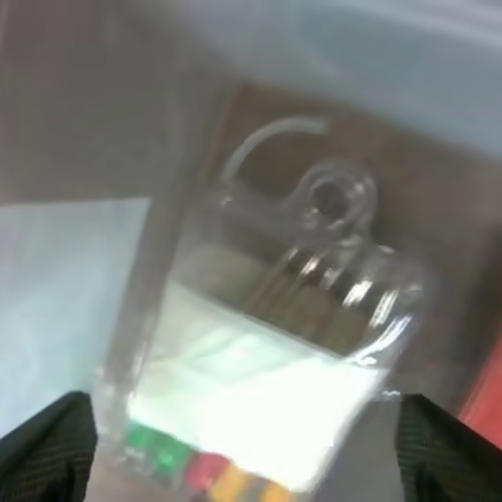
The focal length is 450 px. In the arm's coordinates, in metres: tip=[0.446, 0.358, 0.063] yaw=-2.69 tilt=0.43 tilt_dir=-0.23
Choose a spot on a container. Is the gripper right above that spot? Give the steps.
Container: at (63, 113)
Where the gripper would land: (284, 351)
Offset right in the picture ≈ -0.099 m
Offset up in the picture ≈ 0.073 m
Picture right, in the arm's axes = (cos(yaw), sin(yaw)) = (cos(-2.69), sin(-2.69)) = (-0.900, -0.436)
Picture up, in the arm's axes = (-sin(yaw), cos(yaw)) = (0.436, -0.900)
Move = offset right * picture right + offset up * picture up = -0.099 * (-0.900, -0.436) + 0.073 * (0.436, -0.900) = (0.121, -0.023) m
Goal = tip + move = (0.446, 0.358) + (0.121, -0.023) = (0.567, 0.335) m
Length of the move = sqrt(0.121^2 + (-0.023)^2) = 0.123 m
Lined up (within 0.02 m)? 0.123 >= 0.02, so no
